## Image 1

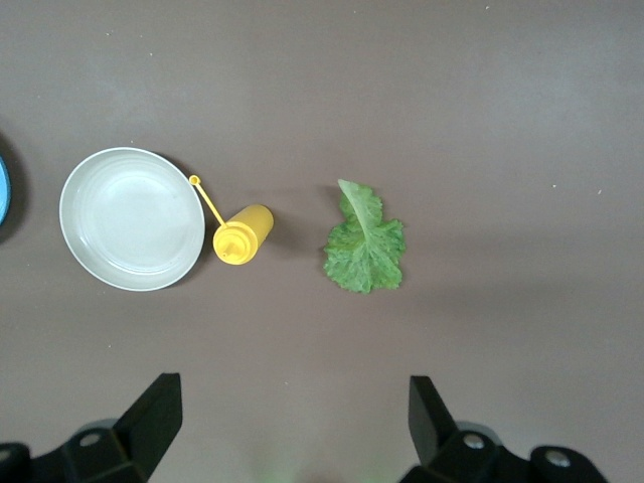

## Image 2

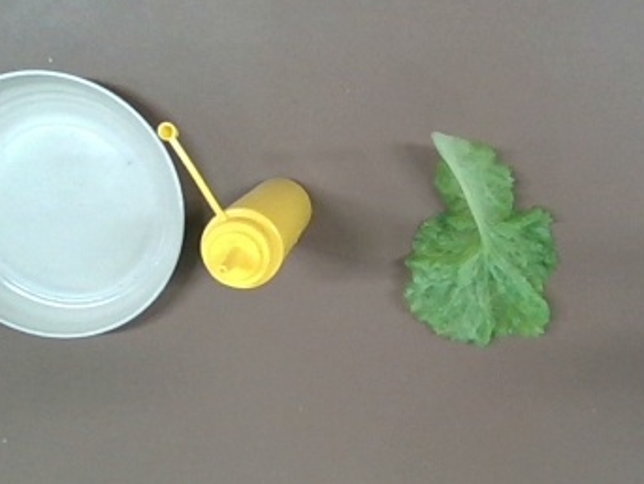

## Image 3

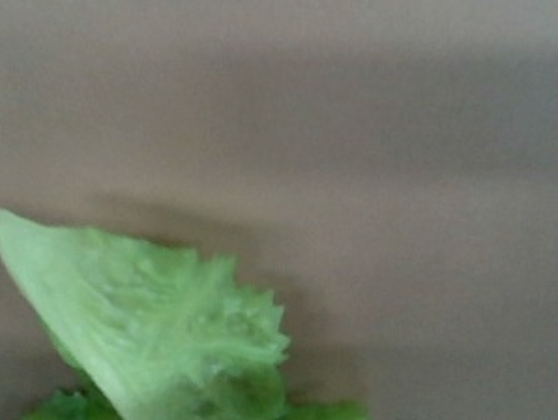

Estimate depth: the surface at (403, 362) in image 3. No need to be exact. 198 millimetres
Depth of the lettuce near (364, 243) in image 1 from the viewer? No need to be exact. 533 millimetres
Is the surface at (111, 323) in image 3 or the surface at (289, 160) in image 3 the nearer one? The surface at (111, 323) in image 3
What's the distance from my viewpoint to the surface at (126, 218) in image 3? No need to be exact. 177 millimetres
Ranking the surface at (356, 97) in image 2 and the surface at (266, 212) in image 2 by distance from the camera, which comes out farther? The surface at (356, 97) in image 2
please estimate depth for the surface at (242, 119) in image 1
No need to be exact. 517 millimetres
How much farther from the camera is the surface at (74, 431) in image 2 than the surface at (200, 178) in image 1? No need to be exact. 84 millimetres
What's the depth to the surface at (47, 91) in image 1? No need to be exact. 512 millimetres
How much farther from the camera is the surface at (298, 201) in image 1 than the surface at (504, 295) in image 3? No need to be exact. 347 millimetres
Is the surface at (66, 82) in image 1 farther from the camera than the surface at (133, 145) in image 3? Yes
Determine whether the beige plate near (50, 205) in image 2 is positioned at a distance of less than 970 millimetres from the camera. Yes
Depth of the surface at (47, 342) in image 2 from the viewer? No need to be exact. 606 millimetres
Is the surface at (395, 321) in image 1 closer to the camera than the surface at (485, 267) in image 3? No
